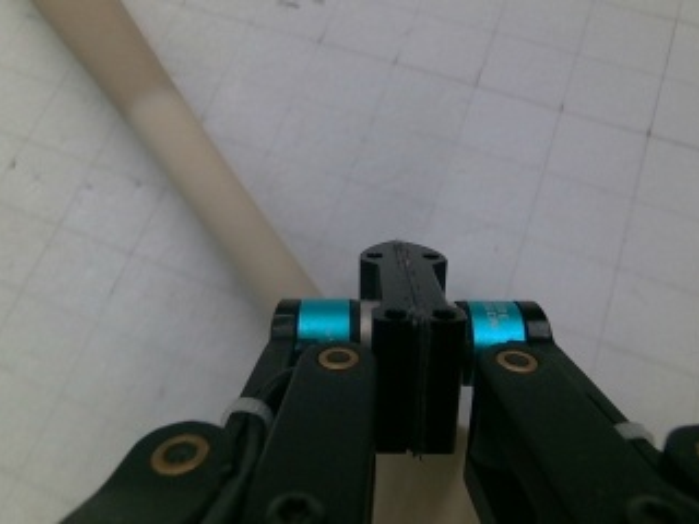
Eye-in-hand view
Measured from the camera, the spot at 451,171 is 0.128 m away.
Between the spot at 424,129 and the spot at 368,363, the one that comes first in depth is the spot at 368,363.
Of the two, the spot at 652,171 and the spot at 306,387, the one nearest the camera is the spot at 306,387.
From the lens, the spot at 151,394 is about 0.117 m away.
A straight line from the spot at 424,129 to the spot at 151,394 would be 0.100 m long.
